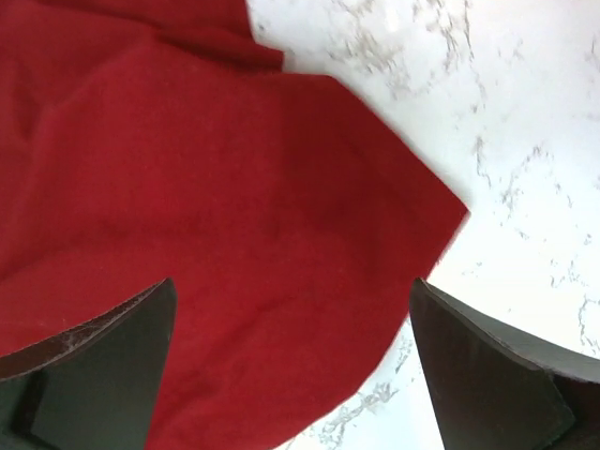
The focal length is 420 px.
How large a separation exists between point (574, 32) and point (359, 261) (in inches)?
6.69

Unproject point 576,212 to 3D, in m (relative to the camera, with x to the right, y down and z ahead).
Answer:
(0.158, -0.007, 0.238)

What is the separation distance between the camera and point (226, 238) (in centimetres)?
26.7

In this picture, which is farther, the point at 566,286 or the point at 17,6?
the point at 17,6

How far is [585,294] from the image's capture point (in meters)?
0.244

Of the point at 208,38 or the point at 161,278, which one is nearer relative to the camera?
the point at 208,38

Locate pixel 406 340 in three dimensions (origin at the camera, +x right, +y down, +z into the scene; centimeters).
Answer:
(6.8, 7.4, 26.6)

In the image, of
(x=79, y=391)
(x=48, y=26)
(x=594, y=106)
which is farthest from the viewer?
(x=48, y=26)

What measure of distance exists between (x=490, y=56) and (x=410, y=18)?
0.161 ft

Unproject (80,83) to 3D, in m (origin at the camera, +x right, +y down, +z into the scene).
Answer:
(-0.144, -0.093, 0.273)

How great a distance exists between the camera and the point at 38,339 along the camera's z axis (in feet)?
0.997

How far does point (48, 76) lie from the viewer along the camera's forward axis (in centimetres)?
27.8

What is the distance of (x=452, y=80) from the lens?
0.786 feet

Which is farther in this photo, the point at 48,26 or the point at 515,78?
the point at 48,26

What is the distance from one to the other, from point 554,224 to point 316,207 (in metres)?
0.138

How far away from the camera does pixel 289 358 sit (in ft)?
0.883

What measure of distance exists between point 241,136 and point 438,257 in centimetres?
14.1

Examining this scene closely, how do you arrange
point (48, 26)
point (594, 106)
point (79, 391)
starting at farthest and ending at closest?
point (48, 26)
point (594, 106)
point (79, 391)

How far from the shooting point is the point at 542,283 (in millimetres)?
247

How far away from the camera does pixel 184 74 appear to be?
0.849 feet

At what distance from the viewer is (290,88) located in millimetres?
248

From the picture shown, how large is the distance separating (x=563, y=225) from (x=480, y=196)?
4.9 centimetres

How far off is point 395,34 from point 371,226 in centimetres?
11.1
